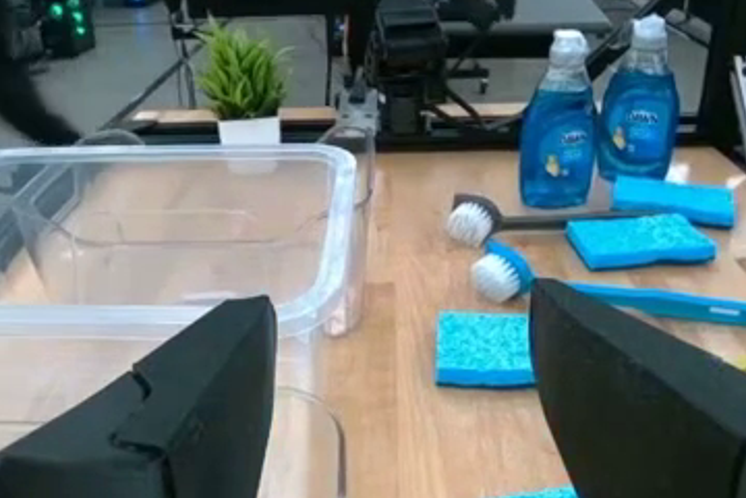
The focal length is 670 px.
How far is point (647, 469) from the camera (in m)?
0.07
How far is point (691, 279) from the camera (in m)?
0.52
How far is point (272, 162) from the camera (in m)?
0.41
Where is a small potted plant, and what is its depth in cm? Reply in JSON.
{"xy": [241, 79], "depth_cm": 71.2}
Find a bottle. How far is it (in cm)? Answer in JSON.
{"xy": [556, 129], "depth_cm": 59.7}
